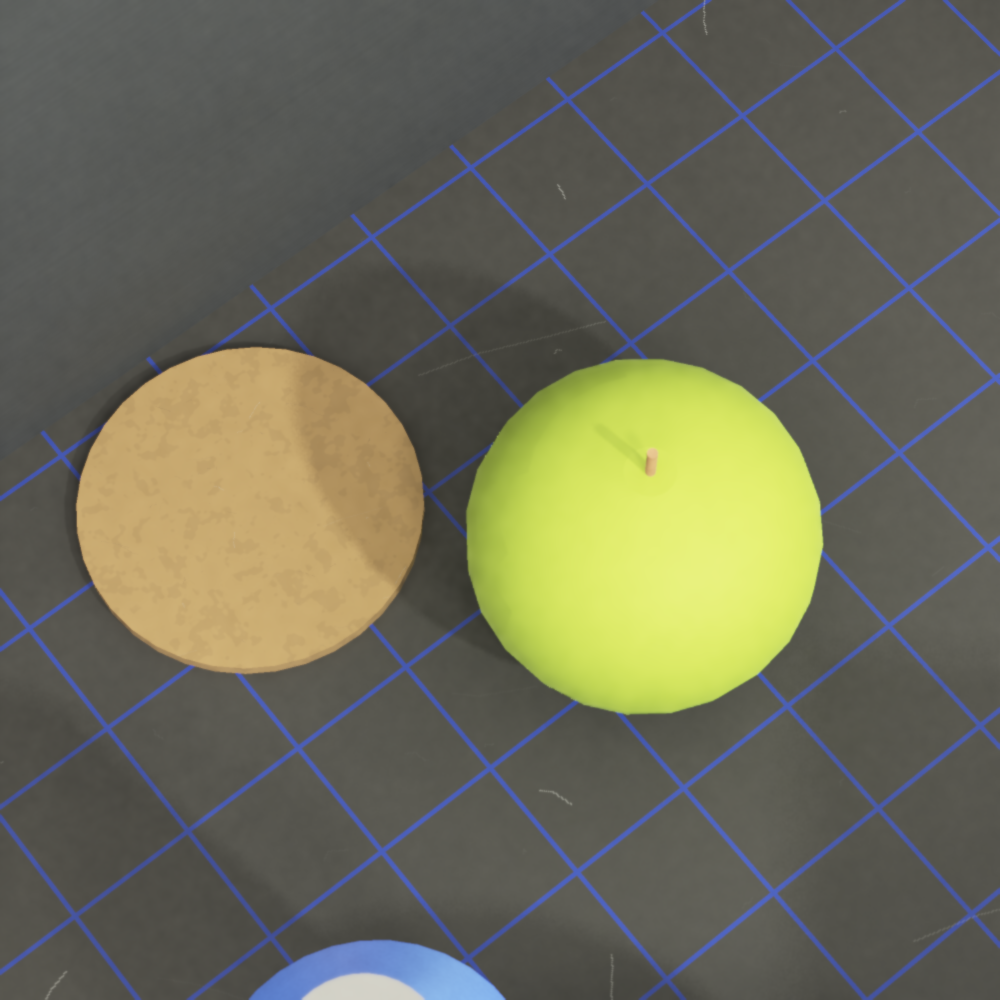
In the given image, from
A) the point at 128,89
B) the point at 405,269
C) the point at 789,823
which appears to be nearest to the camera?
the point at 128,89

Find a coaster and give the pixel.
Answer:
[250, 510]

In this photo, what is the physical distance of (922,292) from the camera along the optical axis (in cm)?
71.3

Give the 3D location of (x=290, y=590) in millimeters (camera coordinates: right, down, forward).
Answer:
(-51, 22, 678)

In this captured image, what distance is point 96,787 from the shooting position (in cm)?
66.3

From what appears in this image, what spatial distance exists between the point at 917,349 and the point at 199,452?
0.605 ft

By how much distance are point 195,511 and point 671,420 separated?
0.135m

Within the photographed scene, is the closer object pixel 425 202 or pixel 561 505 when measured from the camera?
pixel 561 505

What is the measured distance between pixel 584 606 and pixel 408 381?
115mm

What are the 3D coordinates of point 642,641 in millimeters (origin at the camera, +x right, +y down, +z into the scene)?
(32, 31, 611)

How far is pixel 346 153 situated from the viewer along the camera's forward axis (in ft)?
2.275

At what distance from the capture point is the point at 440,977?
52.5 centimetres

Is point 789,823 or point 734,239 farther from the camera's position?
point 734,239

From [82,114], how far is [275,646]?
0.477 feet

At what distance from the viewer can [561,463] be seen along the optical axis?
0.615m

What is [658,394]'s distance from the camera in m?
0.622

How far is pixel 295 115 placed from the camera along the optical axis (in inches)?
26.00

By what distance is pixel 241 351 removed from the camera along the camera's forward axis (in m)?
0.703
